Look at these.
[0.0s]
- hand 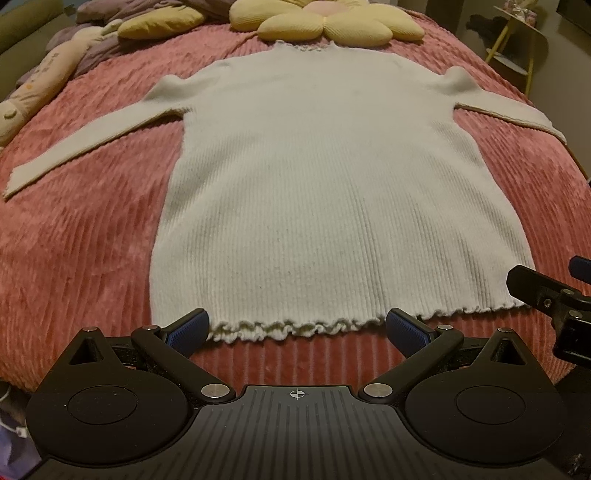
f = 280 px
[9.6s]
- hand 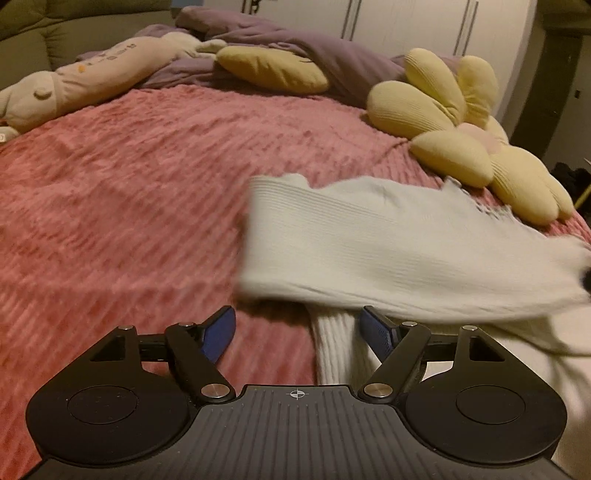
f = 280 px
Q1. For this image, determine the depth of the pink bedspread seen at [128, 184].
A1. 24.4 cm

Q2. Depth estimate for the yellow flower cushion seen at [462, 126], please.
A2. 50.3 cm

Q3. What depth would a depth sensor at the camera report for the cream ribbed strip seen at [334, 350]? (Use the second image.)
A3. 14.4 cm

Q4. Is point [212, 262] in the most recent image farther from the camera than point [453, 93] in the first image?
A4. No

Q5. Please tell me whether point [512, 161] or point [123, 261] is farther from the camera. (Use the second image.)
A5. Point [512, 161]

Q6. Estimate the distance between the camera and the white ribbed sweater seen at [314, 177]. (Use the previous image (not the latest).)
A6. 26.8 cm

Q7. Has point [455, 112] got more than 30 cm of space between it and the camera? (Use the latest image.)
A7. Yes

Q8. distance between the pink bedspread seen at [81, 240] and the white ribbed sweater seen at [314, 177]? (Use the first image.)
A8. 27.1 cm

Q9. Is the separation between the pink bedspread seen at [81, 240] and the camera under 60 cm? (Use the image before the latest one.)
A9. Yes

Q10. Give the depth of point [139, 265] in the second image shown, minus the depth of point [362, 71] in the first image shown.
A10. -22.8 cm

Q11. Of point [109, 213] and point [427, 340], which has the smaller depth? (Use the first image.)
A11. Point [427, 340]

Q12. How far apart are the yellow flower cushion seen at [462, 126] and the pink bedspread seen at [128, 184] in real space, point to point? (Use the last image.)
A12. 64.2 cm

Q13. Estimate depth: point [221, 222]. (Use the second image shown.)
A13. 23.1 cm

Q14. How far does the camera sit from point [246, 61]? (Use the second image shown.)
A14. 52.1 cm

